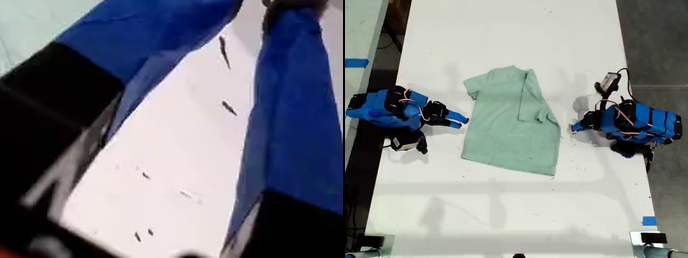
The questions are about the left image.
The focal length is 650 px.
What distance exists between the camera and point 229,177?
22.7cm

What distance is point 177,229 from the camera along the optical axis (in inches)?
10.19

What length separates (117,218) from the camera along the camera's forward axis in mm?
289

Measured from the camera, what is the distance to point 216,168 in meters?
0.230

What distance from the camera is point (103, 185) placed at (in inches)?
11.35
